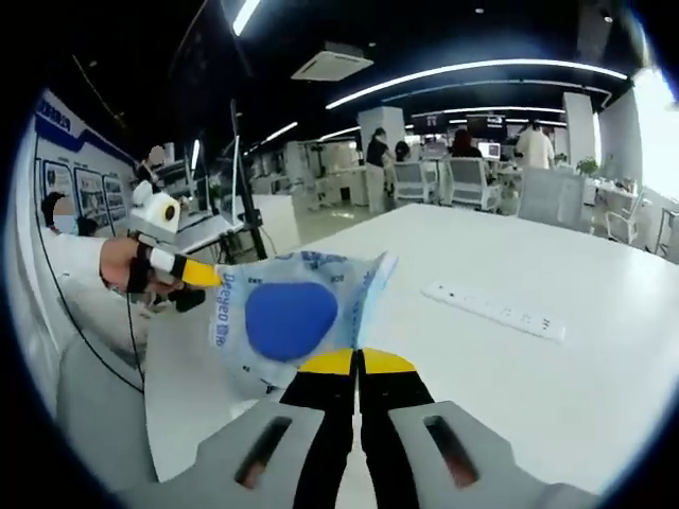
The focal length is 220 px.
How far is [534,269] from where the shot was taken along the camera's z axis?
0.397 m

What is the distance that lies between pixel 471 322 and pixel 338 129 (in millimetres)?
6017

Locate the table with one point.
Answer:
[552, 383]

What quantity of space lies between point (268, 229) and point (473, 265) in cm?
180.0

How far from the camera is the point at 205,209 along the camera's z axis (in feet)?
4.288

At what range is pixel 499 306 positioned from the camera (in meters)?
0.331

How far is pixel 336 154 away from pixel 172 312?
5.242 metres

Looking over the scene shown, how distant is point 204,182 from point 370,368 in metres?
1.596

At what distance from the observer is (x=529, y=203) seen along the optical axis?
3.564ft

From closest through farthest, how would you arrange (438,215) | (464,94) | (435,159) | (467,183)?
(438,215)
(467,183)
(435,159)
(464,94)

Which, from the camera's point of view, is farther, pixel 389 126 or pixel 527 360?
pixel 389 126

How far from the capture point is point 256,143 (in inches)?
182.92

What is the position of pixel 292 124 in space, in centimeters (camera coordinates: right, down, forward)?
(-145.8, -304.7, 486.1)

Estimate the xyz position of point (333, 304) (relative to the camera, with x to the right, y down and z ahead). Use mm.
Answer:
(-14, 46, 177)

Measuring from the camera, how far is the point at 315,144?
5011mm

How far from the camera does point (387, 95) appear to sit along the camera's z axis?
4.689 metres

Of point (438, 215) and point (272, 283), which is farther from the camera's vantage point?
point (438, 215)

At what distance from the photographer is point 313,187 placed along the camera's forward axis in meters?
4.911
